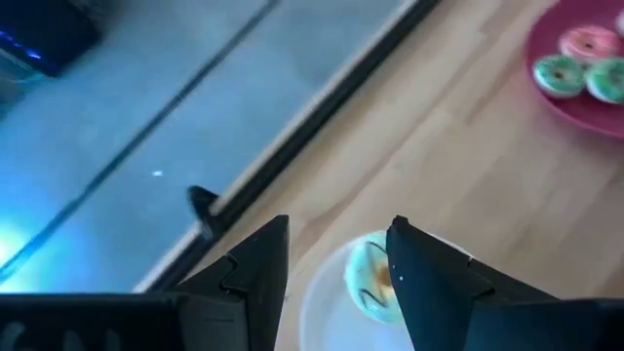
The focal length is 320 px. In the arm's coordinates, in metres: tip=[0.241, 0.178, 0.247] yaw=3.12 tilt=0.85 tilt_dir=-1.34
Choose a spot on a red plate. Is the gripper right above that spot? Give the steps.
Red plate: pixel (599, 116)
Going straight down, the gripper lands at: (391, 301)
Gap right in the image ~ 0.228 m
Gap up in the image ~ 0.169 m
Image right, in the arm's axes = (cos(yaw), sin(yaw)) = (cos(3.12), sin(3.12)) = (-1.000, 0.022)
Image up, in the arm's axes = (-sin(yaw), cos(yaw)) = (-0.022, -1.000)
Move = gap right * image right + gap up * image up = 0.228 * (-1.000, 0.022) + 0.169 * (-0.022, -1.000) = (-0.232, -0.164) m
Target = tip + move = (0.241, 0.178) + (-0.232, -0.164) = (0.009, 0.014) m
Distance to move = sqrt((-0.232)**2 + (-0.164)**2) = 0.284 m
Lined up (within 0.02 m)? 0.284 >= 0.02, so no
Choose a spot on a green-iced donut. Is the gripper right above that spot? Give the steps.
Green-iced donut: pixel (558, 69)
Going straight down, the gripper lands at: (391, 301)
Gap right in the image ~ 0.201 m
Gap up in the image ~ 0.221 m
Image right, in the arm's axes = (cos(yaw), sin(yaw)) = (cos(3.12), sin(3.12)) = (-1.000, 0.022)
Image up, in the arm's axes = (-sin(yaw), cos(yaw)) = (-0.022, -1.000)
Move = gap right * image right + gap up * image up = 0.201 * (-1.000, 0.022) + 0.221 * (-0.022, -1.000) = (-0.206, -0.217) m
Target = tip + move = (0.241, 0.178) + (-0.206, -0.217) = (0.035, -0.039) m
Distance to move = sqrt((-0.206)**2 + (-0.217)**2) = 0.299 m
Lined up (within 0.02 m)? 0.299 >= 0.02, so no
